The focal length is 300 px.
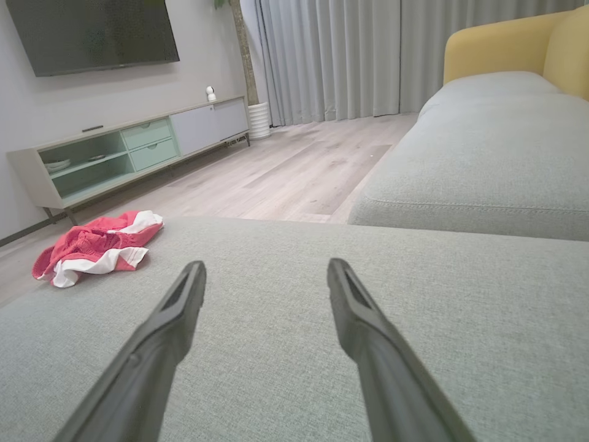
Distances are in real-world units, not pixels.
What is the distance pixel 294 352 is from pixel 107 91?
2696 millimetres

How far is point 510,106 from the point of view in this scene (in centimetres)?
106.7

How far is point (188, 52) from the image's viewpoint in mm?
2914

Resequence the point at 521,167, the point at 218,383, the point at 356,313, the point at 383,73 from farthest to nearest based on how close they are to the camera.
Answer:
the point at 383,73, the point at 521,167, the point at 218,383, the point at 356,313

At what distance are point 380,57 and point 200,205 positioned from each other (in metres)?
2.811

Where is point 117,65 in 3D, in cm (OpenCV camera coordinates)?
(-133.0, -117.1, 221.0)

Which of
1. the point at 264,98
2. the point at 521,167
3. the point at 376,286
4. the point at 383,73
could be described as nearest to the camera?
the point at 376,286

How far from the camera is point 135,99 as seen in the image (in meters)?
2.452

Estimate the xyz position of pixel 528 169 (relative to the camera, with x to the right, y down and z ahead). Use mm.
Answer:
(406, -88, 567)

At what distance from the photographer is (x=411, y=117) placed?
329.6 cm

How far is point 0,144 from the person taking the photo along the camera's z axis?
64.72 inches

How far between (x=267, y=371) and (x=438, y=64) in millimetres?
3836

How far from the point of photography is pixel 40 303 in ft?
1.197

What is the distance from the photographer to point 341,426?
0.577ft

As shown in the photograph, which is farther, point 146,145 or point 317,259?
point 146,145

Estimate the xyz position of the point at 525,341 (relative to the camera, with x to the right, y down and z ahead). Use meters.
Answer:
(0.159, 0.083, 0.214)

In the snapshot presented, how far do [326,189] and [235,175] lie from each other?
2.859 feet

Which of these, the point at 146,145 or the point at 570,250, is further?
the point at 146,145

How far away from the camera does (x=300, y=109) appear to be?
4.121m

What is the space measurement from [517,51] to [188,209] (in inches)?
97.78

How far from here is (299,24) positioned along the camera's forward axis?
3694 millimetres

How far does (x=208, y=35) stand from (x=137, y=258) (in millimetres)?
3414

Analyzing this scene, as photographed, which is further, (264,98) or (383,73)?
(264,98)
